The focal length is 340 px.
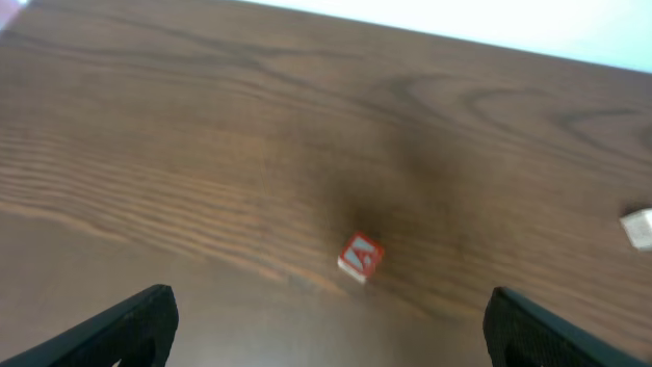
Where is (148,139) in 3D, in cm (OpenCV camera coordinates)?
(-19.5, -4.8, 36.9)

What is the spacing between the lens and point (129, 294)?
30.5 centimetres

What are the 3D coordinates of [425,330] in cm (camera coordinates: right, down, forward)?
(8.8, 13.0, 29.6)

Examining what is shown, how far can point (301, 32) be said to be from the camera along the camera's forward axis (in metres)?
0.435

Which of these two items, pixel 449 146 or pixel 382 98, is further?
pixel 382 98

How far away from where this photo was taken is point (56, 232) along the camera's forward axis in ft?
1.074

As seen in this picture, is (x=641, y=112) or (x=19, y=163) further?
(x=641, y=112)

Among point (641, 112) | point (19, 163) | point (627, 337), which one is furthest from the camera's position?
point (641, 112)

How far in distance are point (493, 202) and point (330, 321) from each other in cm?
20.3

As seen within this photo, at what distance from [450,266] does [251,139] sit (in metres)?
0.243

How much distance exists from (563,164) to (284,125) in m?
0.309

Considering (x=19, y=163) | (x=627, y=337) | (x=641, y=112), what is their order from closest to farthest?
(x=627, y=337) < (x=19, y=163) < (x=641, y=112)

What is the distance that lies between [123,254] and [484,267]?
0.343m

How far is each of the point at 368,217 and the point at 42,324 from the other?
0.308 meters

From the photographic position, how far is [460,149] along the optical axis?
0.369 metres

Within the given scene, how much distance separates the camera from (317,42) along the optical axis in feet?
1.406

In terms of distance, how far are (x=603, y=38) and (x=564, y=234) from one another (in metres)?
0.267

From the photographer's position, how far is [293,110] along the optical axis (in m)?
0.387

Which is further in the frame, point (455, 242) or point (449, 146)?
point (449, 146)

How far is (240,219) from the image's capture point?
1.097ft

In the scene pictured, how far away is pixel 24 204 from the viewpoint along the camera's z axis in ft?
1.110

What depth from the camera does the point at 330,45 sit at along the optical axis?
1.401 ft

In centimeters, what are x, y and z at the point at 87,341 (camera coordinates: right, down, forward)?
(-4.5, 3.0, 6.3)
